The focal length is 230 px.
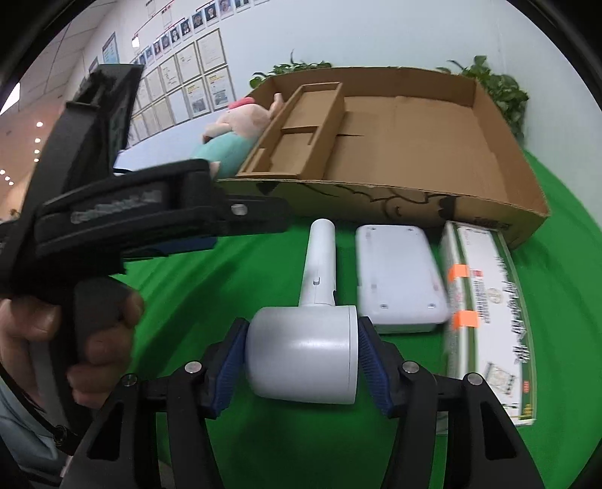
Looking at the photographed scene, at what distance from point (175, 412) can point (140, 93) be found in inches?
101.27

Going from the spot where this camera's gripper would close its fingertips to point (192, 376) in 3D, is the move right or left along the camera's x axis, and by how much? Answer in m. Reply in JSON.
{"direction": "left", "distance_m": 0.040}

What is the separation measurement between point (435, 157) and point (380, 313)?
10.23 inches

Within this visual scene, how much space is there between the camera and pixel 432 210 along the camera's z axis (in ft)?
0.632

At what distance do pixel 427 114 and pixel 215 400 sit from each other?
480 mm

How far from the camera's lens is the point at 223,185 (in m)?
0.261

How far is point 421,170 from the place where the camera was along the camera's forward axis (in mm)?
265

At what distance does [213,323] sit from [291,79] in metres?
0.510

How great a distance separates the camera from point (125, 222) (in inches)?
2.39

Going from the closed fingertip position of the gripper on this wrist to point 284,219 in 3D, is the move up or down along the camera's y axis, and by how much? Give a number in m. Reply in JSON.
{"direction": "up", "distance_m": 0.060}

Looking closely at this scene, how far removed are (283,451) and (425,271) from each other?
16.4 centimetres

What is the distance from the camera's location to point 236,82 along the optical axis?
113.6 cm

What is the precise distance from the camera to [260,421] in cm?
12.6

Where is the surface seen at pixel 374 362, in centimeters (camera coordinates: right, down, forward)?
(2.9, 4.0, 8.4)

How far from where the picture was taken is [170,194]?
0.220 ft

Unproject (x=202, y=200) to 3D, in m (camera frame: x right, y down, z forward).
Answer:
(-0.031, -0.020, 0.067)

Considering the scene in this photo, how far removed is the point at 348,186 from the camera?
206 millimetres

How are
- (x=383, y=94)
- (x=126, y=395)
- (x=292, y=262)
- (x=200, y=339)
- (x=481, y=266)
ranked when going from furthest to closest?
(x=383, y=94)
(x=292, y=262)
(x=200, y=339)
(x=481, y=266)
(x=126, y=395)

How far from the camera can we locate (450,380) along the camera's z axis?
0.227 feet

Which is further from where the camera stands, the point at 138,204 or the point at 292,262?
the point at 292,262

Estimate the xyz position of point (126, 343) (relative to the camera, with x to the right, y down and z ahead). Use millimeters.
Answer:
(-100, 47, 100)

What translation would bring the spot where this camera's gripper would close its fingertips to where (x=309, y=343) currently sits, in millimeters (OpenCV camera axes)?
(3, 2, -23)

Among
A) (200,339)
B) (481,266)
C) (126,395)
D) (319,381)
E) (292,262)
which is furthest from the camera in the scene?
(292,262)

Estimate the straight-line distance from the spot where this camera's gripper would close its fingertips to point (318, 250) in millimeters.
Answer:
71

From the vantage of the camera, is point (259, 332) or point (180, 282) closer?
point (259, 332)

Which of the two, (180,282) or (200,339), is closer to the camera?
(200,339)

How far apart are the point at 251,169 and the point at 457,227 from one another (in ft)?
0.763
